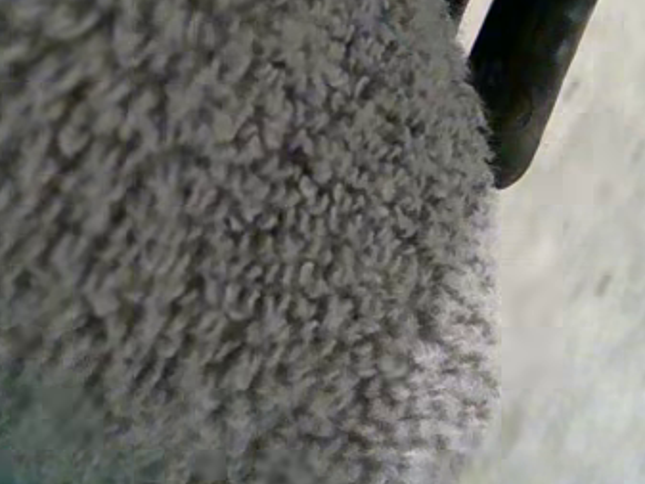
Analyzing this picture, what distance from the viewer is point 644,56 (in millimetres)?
606

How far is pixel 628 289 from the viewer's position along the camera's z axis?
56.8cm

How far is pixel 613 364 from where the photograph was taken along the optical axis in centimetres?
54.9

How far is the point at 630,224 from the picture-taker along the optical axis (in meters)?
0.581

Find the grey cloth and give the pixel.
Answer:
(159,154)

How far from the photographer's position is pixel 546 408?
53.8 cm

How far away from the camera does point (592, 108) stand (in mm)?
600

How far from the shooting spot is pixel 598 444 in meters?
0.527

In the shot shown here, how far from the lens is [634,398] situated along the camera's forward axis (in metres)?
0.540
